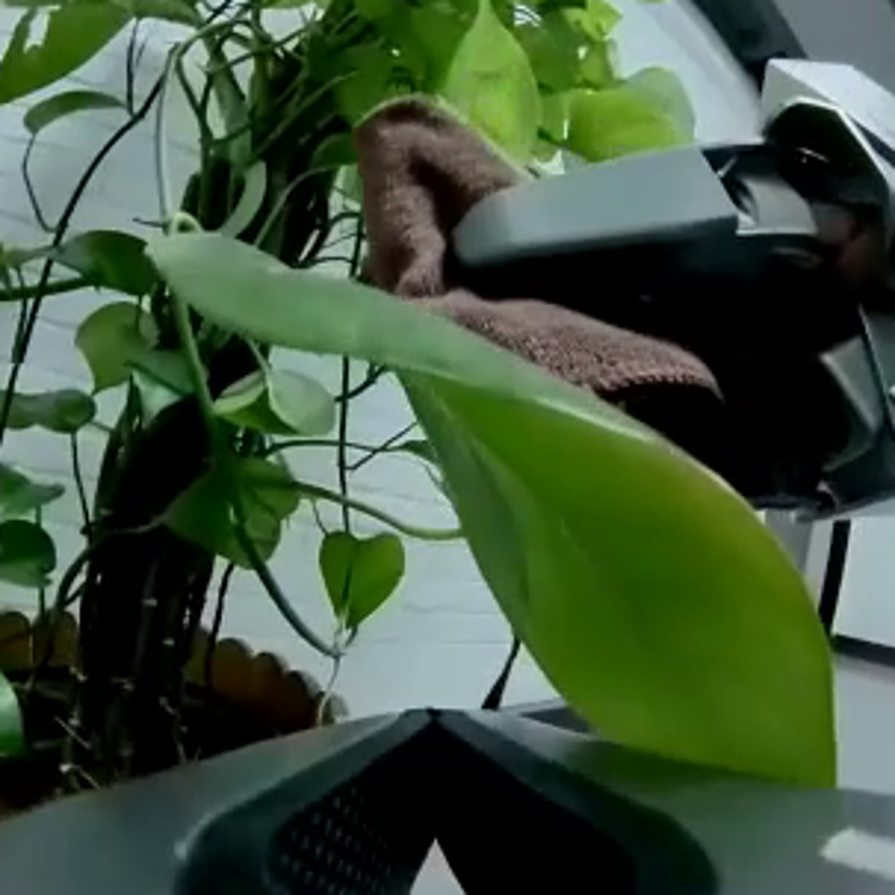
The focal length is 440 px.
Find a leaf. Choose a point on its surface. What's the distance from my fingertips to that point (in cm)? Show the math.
Where the fingertips would meet: pixel (468, 706), depth ≈ 11.0 cm
Leaf: pixel (364, 571), depth ≈ 35.6 cm
Ahead = object depth − fingertip depth = 35.6 − 11.0 = 24.6 cm
Right of the fingertips ≈ -6.7 cm
Down from the fingertips ≈ 0.4 cm
Distance = √(ahead² + right² + down²) = √(24.6² + (-6.7)² + 0.4²) = 25.5 cm
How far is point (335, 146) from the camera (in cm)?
27.6
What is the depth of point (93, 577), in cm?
25.2
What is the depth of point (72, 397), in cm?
23.8
